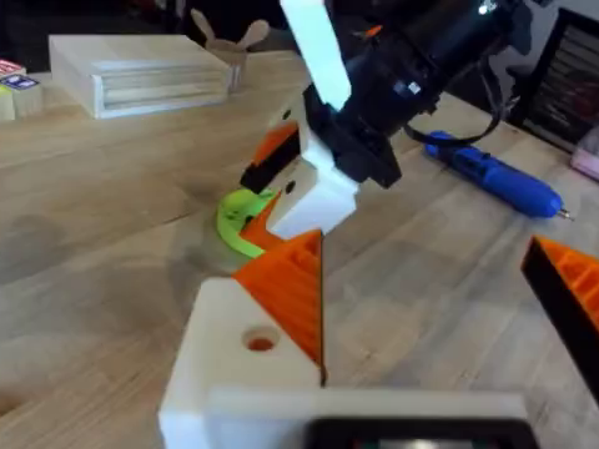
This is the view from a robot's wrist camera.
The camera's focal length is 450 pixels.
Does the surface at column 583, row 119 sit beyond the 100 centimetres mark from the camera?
yes

